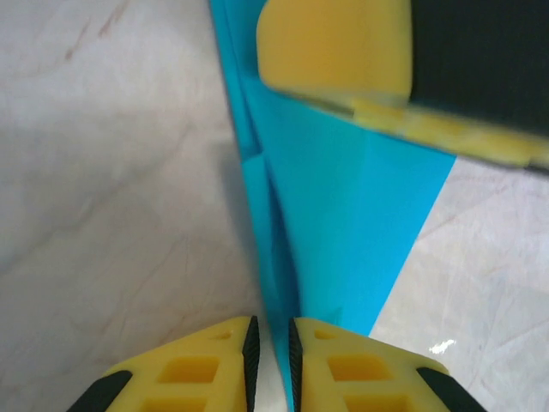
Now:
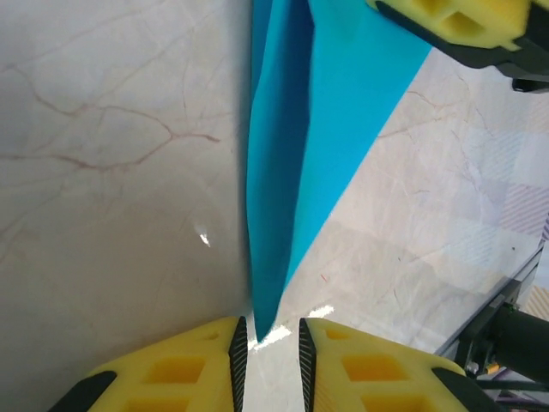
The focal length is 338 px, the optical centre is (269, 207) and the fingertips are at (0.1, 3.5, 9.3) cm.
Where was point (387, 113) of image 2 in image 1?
[423, 215]
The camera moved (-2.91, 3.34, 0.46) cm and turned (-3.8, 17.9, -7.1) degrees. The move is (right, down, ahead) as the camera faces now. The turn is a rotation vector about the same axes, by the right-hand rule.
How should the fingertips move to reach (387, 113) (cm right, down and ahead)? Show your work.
Match in image 1: (423, 215)
Lens distortion: small
With the camera's turn undone = (423, 215) rotated by (3.8, -17.9, 7.1) degrees = (308, 204)
Shift in y = 204 - 113 = 91 px
Pixels from centre = 204 - 207 = -3 px
Depth = (focal length * move down - pixels from centre * move ahead) / shift = (338 * 3.34 - (-3) * 0.46) / 91 = (1128.92 - (-1.38)) / 91 = 1130.3 / 91 = 12.4 cm
Right of the camera = (x - centre x) * depth / focal length = (387 - 269) * 12.4 / 338 = 4.3 cm
Down from the camera = (y - centre y) * depth / focal length = (113 - 207) * 12.4 / 338 = -3.4 cm
From the fingertips = (right, down, depth) - fingertips = (4.3, -3.4, 12.4) - (0.1, 3.5, 9.3) = (4.2, -6.9, 3.1) cm
Between the fingers? no
